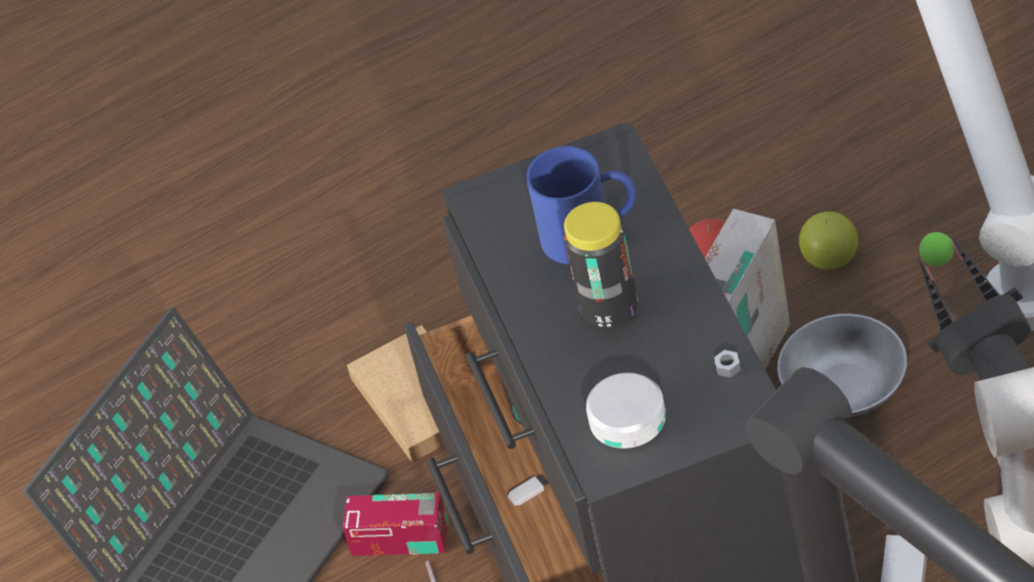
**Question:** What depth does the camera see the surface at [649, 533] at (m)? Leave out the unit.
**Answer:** 3.88

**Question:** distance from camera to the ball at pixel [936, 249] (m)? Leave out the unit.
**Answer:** 4.37

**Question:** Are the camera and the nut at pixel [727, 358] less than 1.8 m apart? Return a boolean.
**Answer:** False

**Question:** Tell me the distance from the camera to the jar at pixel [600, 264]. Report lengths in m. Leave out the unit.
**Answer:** 3.88

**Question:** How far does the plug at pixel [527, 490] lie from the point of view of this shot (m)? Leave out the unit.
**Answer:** 4.22

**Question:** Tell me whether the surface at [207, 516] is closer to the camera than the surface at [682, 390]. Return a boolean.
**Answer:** False

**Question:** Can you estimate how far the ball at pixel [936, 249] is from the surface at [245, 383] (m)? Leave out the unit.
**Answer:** 0.94

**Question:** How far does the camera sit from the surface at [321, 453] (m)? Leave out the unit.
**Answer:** 4.53

